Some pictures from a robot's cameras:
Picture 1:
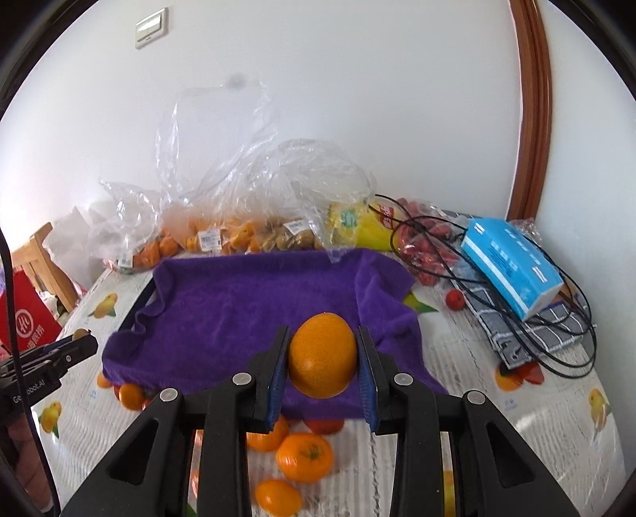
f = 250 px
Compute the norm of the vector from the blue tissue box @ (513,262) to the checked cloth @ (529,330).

89 mm

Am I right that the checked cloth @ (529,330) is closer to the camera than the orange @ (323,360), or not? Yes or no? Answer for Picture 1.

no

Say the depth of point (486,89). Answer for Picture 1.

306 mm

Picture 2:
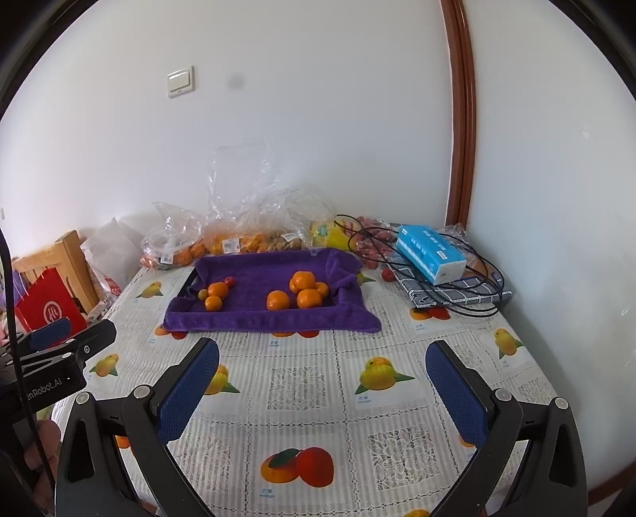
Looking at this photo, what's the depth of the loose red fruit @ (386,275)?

503 mm

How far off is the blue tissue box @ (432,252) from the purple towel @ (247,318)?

372 mm

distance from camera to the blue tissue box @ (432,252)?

460 mm

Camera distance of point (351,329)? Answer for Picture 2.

397 mm

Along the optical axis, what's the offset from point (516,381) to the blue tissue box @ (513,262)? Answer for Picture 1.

57 mm

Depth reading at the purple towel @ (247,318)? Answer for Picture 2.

387 mm

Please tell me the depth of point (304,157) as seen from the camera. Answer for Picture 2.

615 mm

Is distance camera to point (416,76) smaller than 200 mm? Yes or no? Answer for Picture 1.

no

